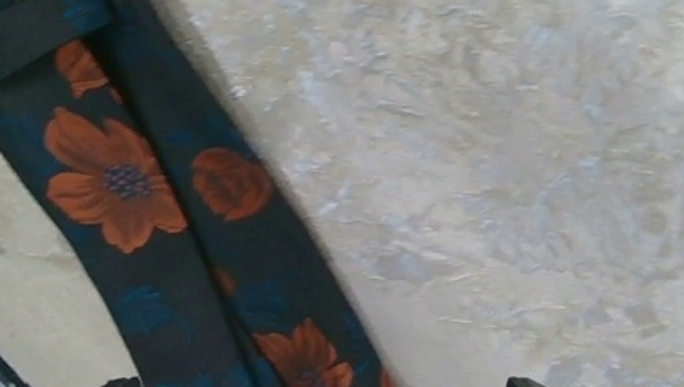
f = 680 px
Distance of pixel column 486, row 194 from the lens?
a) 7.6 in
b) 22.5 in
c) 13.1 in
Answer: a
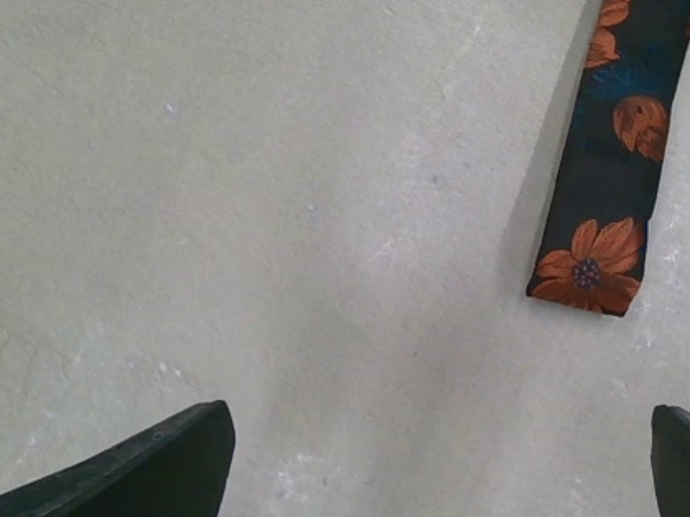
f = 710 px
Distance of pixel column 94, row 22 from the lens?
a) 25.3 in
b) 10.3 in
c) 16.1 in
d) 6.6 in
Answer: b
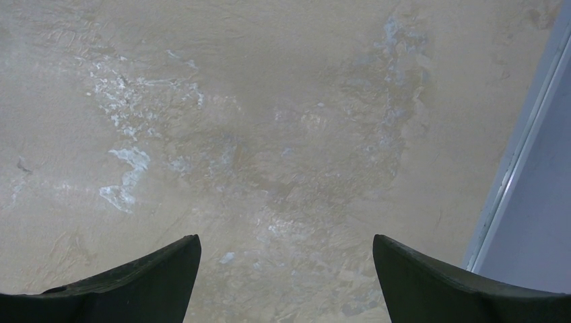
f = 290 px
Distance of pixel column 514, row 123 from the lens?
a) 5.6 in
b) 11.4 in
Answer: b
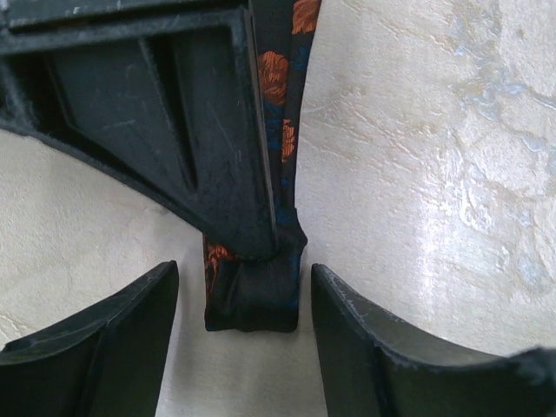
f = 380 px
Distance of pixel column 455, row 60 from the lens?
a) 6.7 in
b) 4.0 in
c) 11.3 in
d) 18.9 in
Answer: a
